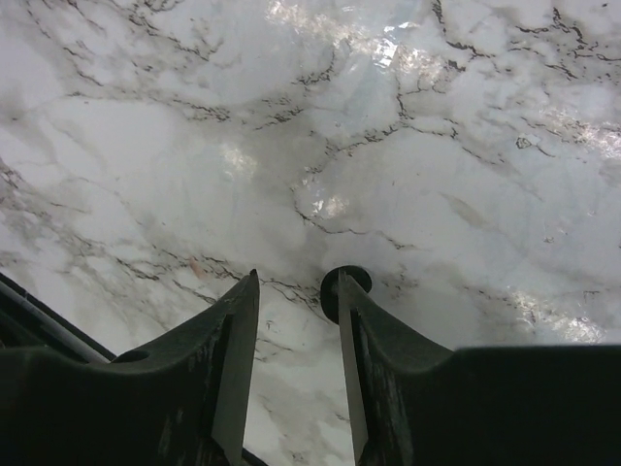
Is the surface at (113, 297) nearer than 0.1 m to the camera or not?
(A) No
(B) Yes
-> (A) No
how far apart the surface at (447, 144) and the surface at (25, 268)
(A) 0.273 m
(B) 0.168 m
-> (A) 0.273 m
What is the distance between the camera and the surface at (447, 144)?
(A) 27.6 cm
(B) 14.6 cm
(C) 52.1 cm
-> (B) 14.6 cm
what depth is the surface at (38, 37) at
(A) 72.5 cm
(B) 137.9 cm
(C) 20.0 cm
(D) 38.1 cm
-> (C) 20.0 cm
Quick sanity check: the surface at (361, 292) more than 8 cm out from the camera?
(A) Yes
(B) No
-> (A) Yes
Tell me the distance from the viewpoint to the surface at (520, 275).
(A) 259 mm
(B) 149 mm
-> (B) 149 mm
